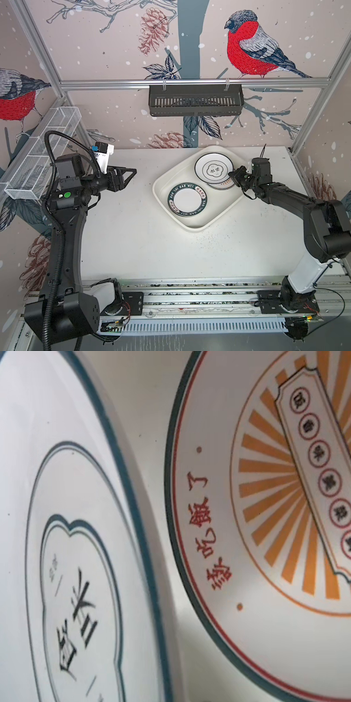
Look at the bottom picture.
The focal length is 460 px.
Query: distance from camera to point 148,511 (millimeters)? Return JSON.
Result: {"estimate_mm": 99}
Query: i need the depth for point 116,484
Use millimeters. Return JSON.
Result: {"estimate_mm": 108}
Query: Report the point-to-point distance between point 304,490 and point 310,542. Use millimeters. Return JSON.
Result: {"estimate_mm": 22}
